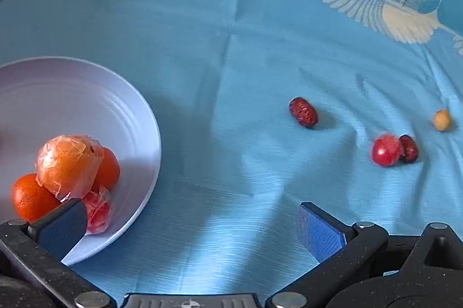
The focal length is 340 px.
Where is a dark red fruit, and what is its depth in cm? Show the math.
Location: (300, 107)
Edges: (293, 98), (314, 125)
Size in the image = √((314 - 293)² + (125 - 98)²) = 34 px
Real size ≈ 3.2 cm
Distance from the camera = focal length × real size / size in the image = 340 × 3.2 / 34 = 32.0 cm
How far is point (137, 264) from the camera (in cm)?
19.8
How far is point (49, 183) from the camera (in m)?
0.179
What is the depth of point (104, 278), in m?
0.189
